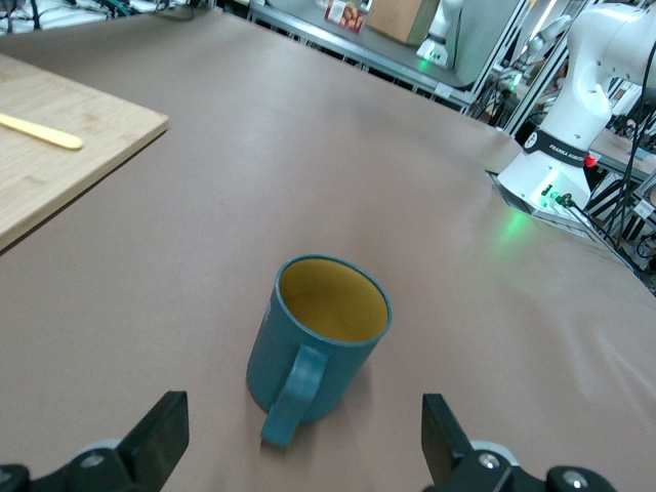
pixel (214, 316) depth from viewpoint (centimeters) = 32.9
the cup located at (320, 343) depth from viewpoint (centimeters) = 22.3
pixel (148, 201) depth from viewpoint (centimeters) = 41.7
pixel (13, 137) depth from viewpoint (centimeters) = 39.3
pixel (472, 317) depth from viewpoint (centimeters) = 46.0
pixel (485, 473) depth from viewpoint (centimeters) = 9.9
